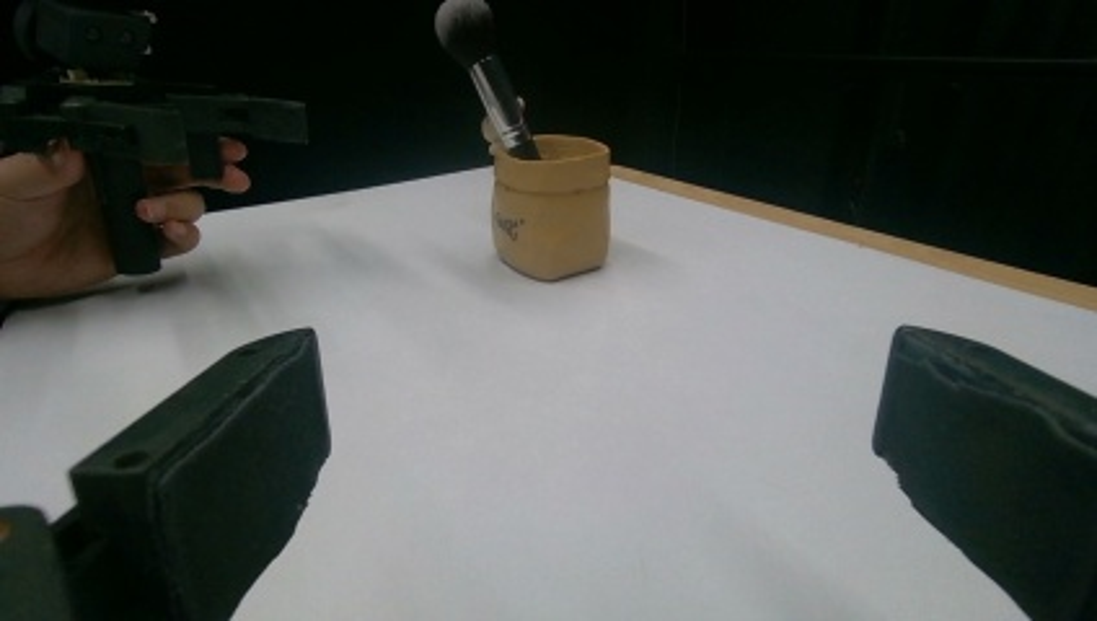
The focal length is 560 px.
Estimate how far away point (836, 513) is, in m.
0.187
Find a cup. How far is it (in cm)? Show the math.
Location: (549, 197)
Edge pixels: (492, 208), (609, 208)
Apparent size = 609 − 492 = 117 px
Real size ≈ 7.5 cm
Depth = focal length × real size / apparent size = 560 × 7.5 / 117 = 35.9 cm
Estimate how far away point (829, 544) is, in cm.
17.6
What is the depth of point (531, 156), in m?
0.356
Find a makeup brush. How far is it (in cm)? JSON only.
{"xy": [461, 40], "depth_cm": 32.1}
